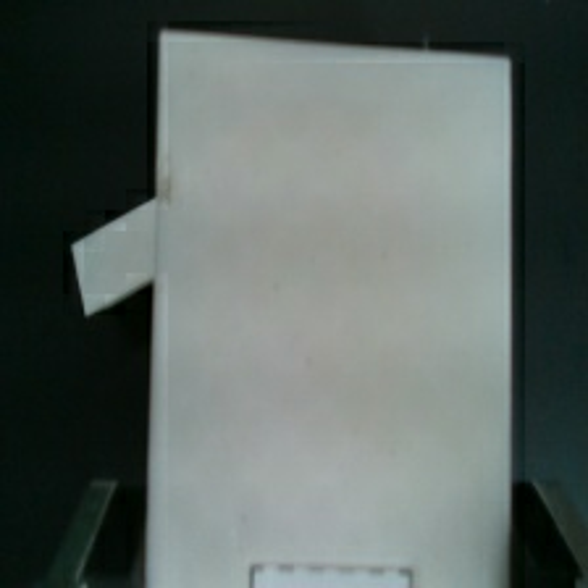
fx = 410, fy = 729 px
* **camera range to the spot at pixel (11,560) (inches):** 9.3
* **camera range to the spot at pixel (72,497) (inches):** 9.3
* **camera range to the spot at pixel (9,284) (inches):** 9.0
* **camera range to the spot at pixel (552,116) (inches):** 9.3
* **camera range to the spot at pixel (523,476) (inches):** 9.6
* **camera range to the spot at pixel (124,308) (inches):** 9.2
